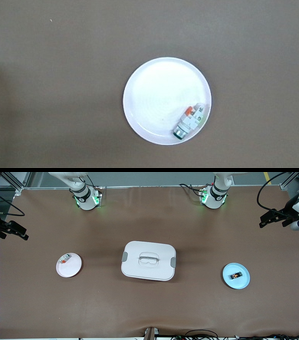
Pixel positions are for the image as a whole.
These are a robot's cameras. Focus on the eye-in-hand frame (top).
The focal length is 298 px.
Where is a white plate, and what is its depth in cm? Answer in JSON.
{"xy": [151, 98], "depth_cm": 63.3}
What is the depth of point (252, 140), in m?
0.64
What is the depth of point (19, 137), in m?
0.63
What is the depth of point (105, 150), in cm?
63.9
